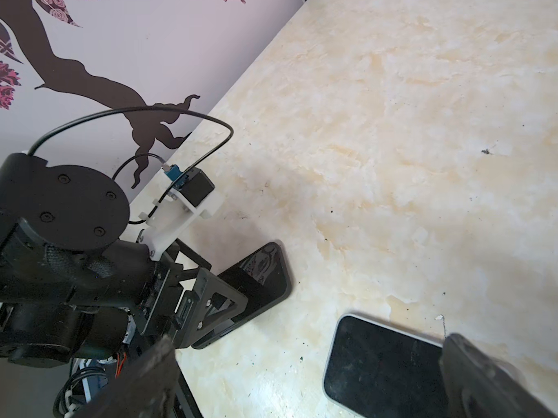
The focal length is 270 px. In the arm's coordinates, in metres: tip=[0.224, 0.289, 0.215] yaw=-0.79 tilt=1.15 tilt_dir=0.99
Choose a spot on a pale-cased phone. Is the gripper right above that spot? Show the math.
Pale-cased phone: pixel (381, 368)
Spot straight below the gripper: (398, 384)
Error right in the picture ≈ -0.013 m
Error up in the picture ≈ 0.011 m
Picture right, in the arm's axes = (cos(yaw), sin(yaw)) = (cos(-0.79), sin(-0.79)) = (0.704, -0.710)
Picture up, in the arm's axes = (-sin(yaw), cos(yaw)) = (0.710, 0.704)
Move = error right * picture right + error up * picture up = -0.013 * (0.704, -0.710) + 0.011 * (0.710, 0.704) = (-0.001, 0.017) m
Goal = tip + move = (0.224, 0.289) + (-0.001, 0.017) = (0.223, 0.306) m
Length of the move = sqrt((-0.001)^2 + 0.017^2) = 0.017 m
Lined up (within 0.02 m)? 0.017 < 0.02, so yes
